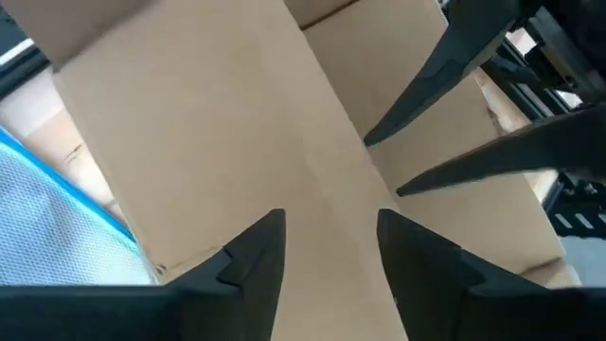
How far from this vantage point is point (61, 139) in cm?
39.6

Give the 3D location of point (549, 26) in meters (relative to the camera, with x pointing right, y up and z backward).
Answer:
(0.094, 0.057, -0.117)

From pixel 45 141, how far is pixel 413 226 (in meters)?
0.479

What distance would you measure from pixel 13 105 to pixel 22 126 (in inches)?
1.16

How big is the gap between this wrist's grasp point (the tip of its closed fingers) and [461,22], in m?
0.100

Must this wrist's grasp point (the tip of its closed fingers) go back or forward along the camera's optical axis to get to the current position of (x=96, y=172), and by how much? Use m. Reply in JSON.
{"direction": "forward", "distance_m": 0.291}

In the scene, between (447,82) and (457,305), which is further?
(447,82)

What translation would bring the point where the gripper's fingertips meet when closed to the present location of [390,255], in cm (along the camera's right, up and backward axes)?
(1.6, -0.6, 1.6)

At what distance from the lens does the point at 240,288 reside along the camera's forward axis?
0.058 metres

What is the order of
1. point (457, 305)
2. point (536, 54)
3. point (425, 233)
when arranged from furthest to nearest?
point (536, 54) → point (425, 233) → point (457, 305)

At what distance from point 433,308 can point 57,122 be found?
494 millimetres

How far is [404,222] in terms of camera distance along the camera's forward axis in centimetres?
9.3

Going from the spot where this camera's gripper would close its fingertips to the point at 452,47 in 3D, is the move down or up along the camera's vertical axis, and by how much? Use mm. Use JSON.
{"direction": "up", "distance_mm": 74}

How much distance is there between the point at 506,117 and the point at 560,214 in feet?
0.843

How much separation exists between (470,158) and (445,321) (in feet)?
0.309

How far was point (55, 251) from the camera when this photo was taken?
14.39 inches

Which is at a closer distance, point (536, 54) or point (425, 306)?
point (425, 306)

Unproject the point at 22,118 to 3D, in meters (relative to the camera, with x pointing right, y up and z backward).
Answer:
(-0.363, 0.070, -0.389)

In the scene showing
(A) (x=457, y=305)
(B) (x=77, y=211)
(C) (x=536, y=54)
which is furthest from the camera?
(B) (x=77, y=211)

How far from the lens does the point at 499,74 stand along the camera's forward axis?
1.837 ft

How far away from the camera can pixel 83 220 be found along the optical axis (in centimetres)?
38.1

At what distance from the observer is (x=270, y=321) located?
0.082 meters

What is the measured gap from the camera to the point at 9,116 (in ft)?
1.265

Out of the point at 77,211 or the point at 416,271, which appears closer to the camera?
the point at 416,271

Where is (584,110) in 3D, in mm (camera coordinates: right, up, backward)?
(102, 23, -111)

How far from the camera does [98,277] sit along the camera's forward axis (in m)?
0.376
